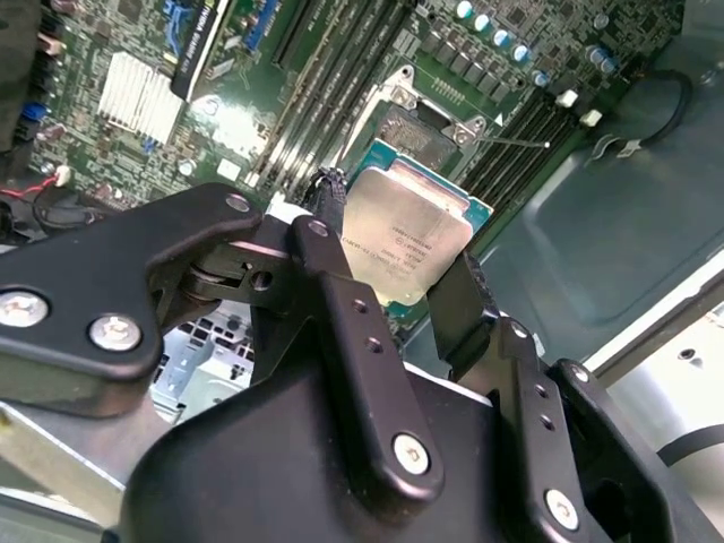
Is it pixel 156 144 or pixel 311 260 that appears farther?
pixel 156 144

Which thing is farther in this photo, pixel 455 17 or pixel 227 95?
pixel 227 95

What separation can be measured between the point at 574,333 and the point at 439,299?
102 mm

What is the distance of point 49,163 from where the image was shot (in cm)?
30.7

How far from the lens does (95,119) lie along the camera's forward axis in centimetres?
28.9

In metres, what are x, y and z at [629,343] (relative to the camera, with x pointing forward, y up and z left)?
(0.183, -0.031, -0.111)

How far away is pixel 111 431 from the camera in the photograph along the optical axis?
6.2cm

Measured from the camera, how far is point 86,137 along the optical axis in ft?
0.972

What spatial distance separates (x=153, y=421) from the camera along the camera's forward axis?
0.066 meters

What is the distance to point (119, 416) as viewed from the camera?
2.53 inches

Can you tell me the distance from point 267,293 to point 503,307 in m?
0.206

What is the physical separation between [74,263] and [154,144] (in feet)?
0.850

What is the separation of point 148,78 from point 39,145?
10.1 centimetres

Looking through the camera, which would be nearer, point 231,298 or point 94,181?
point 231,298

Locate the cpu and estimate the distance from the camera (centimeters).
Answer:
(411, 232), 14.7 centimeters

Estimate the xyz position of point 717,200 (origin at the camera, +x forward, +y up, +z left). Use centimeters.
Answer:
(17.8, 2.7, -14.3)

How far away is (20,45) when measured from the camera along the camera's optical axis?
23.3 centimetres

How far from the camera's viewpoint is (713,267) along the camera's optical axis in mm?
163
